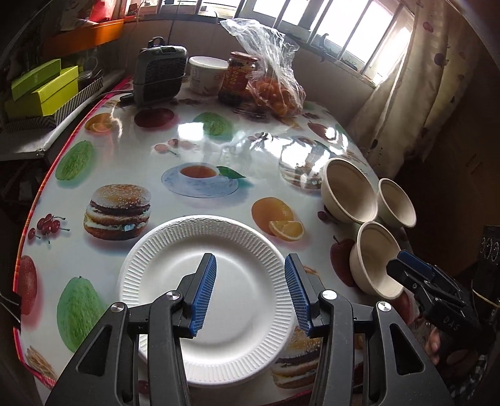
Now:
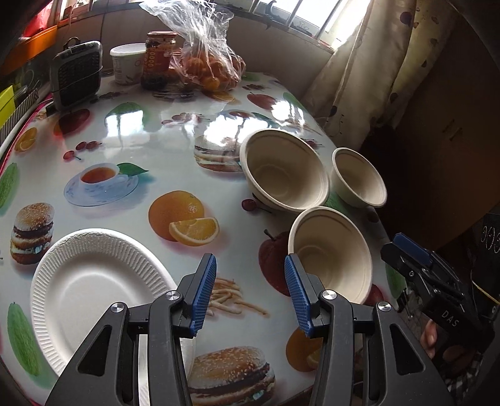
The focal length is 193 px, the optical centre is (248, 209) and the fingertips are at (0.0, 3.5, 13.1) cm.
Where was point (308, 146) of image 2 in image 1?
[362, 175]
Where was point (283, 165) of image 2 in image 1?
[344, 188]
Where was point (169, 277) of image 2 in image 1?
[283, 262]
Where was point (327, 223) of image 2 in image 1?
[377, 236]
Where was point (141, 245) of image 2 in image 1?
[259, 233]
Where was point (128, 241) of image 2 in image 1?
[248, 229]
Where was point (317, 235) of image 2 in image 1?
[369, 244]
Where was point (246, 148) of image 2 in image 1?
[326, 171]
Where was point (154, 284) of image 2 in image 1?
[272, 267]
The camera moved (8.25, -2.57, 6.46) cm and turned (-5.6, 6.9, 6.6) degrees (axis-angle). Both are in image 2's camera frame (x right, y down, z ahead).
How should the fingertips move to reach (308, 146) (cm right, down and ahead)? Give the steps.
Match in image 1: (362, 175)
Lens distortion: too large to triangulate
Depth ≈ 26.8 cm
Right of the camera ≈ 8.9 cm
Down from the camera ≈ -9.4 cm
Offset = (right, down, depth) − fingertips = (8.9, -9.4, 26.8) − (0.0, 3.5, 13.1) = (8.9, -12.9, 13.7) cm
Between the fingers? no
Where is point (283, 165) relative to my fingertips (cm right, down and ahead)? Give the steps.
Match in image 1: (344, 188)
Lens distortion: too large to triangulate
Depth ≈ 28.9 cm
Right of the camera ≈ 5.3 cm
Down from the camera ≈ -6.8 cm
Offset = (right, down, depth) − fingertips = (5.3, -6.8, 28.9) − (0.0, 3.5, 13.1) = (5.3, -10.3, 15.8) cm
Between the fingers? no
